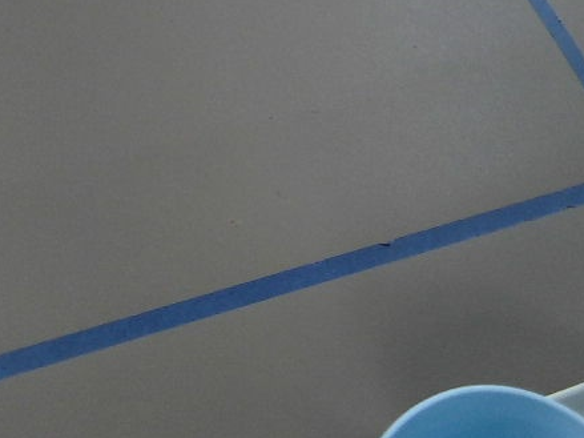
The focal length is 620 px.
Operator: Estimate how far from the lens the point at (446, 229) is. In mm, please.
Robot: Roughly 274 mm.
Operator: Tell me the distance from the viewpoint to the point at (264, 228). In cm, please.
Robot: Roughly 27.3 cm.
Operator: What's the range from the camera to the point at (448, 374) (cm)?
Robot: Roughly 24.6 cm.
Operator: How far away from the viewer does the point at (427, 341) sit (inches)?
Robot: Roughly 9.9 in.
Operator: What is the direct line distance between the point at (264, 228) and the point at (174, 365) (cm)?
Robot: Roughly 6.8 cm.
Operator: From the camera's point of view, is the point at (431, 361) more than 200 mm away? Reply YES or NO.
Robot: YES.
